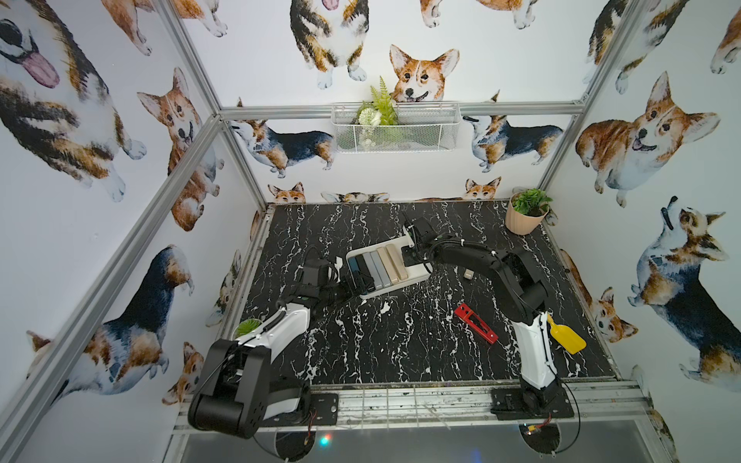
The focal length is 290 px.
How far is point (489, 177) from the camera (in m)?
1.197
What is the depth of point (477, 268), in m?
0.628
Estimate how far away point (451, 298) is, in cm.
95.7
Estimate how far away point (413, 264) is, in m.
0.939
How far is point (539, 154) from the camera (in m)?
1.120
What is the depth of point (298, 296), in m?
0.679
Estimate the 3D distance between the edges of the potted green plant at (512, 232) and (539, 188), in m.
0.185
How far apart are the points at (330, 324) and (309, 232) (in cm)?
39.8
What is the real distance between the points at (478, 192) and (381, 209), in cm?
43.2
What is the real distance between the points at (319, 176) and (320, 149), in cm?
14.6
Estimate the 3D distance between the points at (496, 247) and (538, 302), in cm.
53.9
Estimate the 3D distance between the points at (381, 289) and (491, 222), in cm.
54.7
